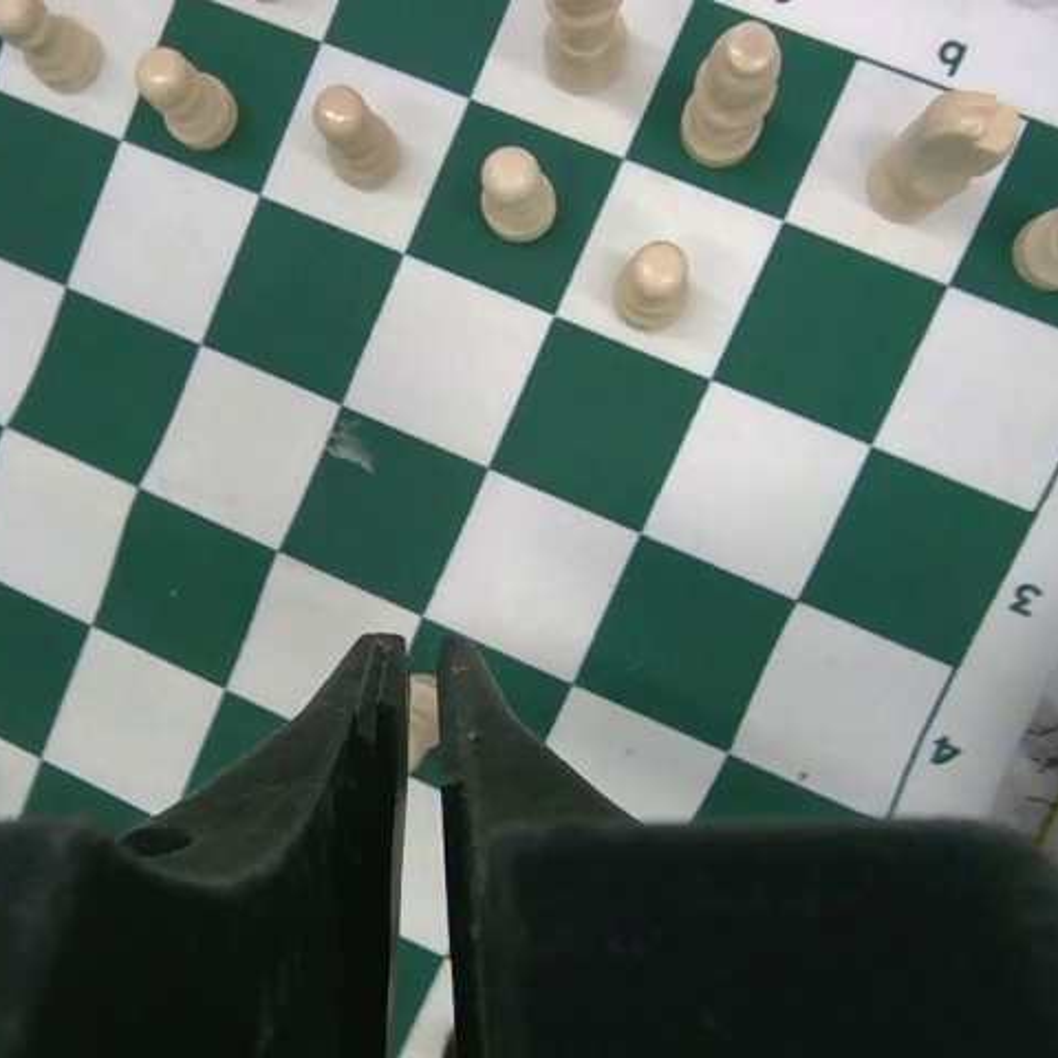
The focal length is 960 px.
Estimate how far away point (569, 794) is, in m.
0.085
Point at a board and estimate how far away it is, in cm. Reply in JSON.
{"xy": [148, 413], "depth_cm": 22.8}
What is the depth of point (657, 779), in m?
0.216
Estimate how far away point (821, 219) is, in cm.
20.4
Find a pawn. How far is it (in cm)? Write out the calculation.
Pixel: (192, 100)
Edge pixels: (144, 56), (226, 138)
Span in the image = sqrt((226 - 144)^2 + (138 - 56)^2) = 116 px
Real span: about 2.6 cm
Distance = focal length * real span / span in the image = 960 * 2.6 / 116 = 21.5 cm
